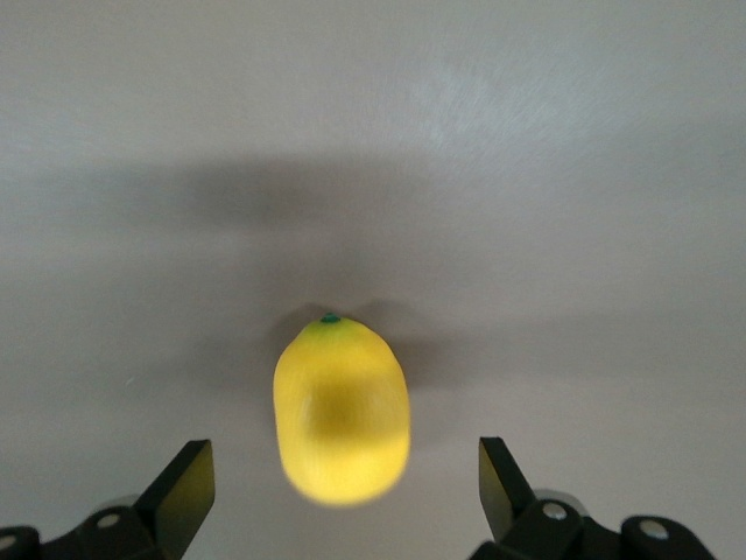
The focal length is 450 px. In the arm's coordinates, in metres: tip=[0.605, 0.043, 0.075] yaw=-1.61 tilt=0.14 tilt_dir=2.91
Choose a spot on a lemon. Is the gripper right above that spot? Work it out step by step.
Lemon: pixel (340, 387)
Spot straight below the gripper: (350, 414)
Error right in the image ≈ -0.003 m
Error up in the image ≈ 0.010 m
Image right, in the arm's axes = (cos(yaw), sin(yaw)) = (cos(-1.61), sin(-1.61)) = (-0.039, -0.999)
Image up, in the arm's axes = (-sin(yaw), cos(yaw)) = (0.999, -0.039)
Move = error right × image right + error up × image up = -0.003 × (-0.039, -0.999) + 0.010 × (0.999, -0.039) = (0.010, 0.003) m
Target = tip + move = (0.605, 0.043) + (0.010, 0.003) = (0.615, 0.046) m
Length of the move = √(0.010² + 0.003²) = 0.010 m
Lined up (within 0.02 m)? 0.010 < 0.02, so yes
